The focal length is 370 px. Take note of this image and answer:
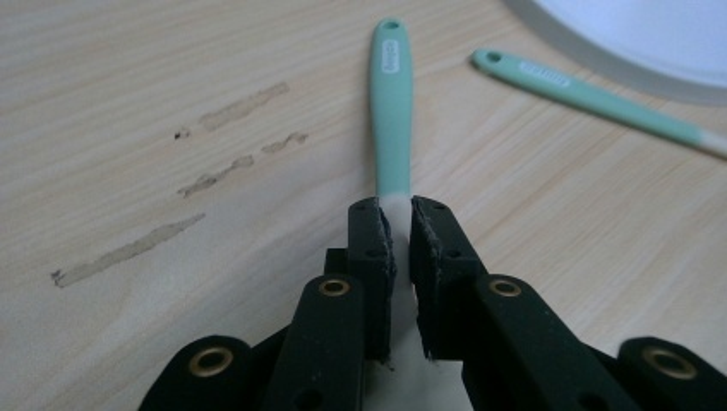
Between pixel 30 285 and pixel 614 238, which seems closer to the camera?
pixel 30 285

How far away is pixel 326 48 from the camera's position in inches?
6.75

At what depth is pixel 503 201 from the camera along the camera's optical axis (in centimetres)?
14.8

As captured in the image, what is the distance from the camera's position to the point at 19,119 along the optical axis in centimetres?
14.0

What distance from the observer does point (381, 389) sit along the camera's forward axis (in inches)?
3.64

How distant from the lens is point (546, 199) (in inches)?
5.95

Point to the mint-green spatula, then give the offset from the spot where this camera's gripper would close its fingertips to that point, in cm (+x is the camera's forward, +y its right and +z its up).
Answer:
[391,103], offset (2.8, 0.1, 4.6)

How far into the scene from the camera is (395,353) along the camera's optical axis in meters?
0.096

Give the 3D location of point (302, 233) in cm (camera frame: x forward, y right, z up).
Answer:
(13.3, -2.2, -1.0)

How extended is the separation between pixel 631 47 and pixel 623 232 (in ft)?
0.331

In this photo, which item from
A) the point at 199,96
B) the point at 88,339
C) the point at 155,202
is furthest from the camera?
the point at 199,96

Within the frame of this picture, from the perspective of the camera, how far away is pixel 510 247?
0.460 ft

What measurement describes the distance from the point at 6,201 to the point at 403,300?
13.8 centimetres

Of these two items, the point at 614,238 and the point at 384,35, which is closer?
the point at 614,238

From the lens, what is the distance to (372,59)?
16.4cm

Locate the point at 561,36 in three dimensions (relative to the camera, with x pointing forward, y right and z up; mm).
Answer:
(186, 100, 85)

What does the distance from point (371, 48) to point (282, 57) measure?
4.1 centimetres
